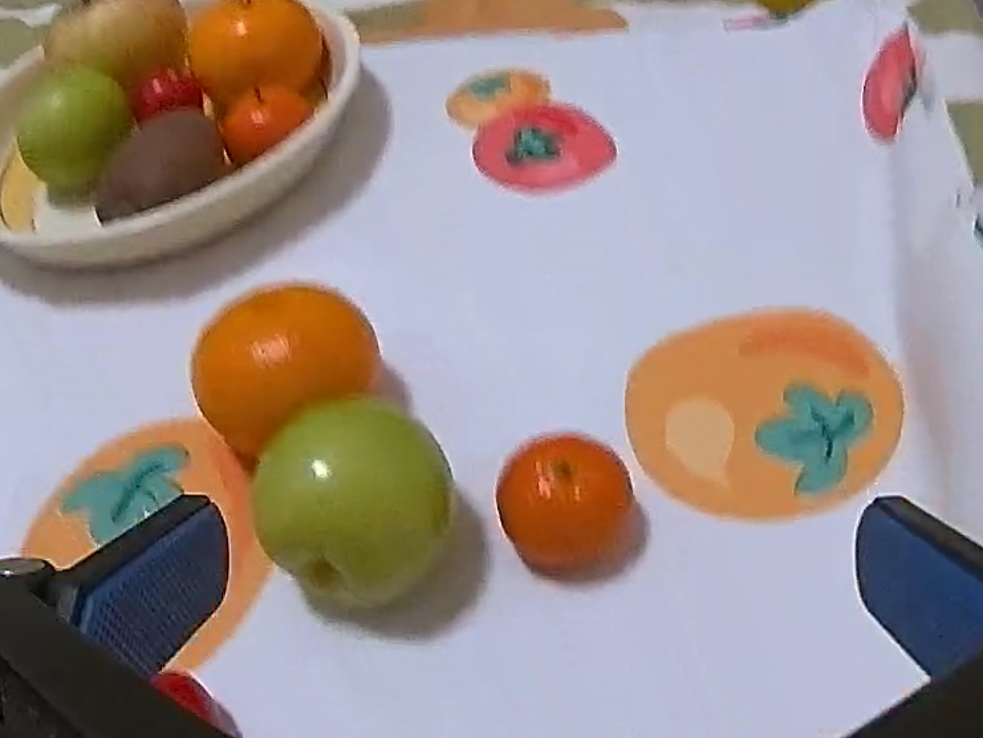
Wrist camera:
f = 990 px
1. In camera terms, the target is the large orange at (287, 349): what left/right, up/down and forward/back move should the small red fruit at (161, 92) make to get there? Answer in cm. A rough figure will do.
right by 9 cm; down by 10 cm; back by 13 cm
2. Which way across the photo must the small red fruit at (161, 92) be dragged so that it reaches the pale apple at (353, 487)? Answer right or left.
right
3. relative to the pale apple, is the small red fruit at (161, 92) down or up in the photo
up
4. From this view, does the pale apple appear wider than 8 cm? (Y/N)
N
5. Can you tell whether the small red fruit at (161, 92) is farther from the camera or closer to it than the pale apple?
farther
